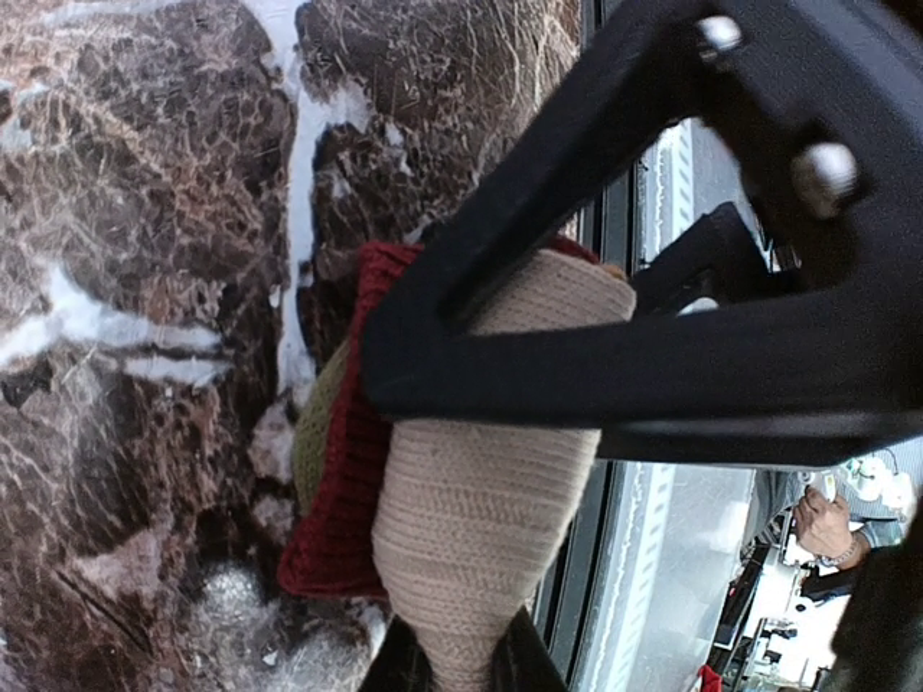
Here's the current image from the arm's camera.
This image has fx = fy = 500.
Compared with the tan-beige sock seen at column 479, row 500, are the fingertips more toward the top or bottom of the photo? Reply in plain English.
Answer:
The fingertips are closer to the bottom edge than the tan-beige sock seen at column 479, row 500.
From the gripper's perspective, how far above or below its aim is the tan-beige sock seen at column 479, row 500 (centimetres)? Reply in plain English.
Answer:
That's 3 centimetres up, gripper frame.
